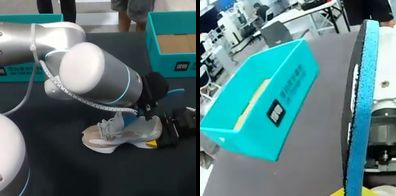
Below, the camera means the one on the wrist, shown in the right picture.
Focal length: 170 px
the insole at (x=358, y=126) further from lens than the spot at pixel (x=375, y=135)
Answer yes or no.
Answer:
No
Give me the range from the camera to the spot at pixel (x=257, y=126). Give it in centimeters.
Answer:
40.1 cm
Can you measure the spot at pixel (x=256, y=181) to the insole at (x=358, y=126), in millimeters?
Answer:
437 mm
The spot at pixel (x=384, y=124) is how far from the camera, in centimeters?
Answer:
19.2 cm
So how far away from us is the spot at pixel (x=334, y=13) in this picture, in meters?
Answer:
1.956 m
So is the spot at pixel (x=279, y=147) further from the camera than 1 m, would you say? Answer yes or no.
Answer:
No
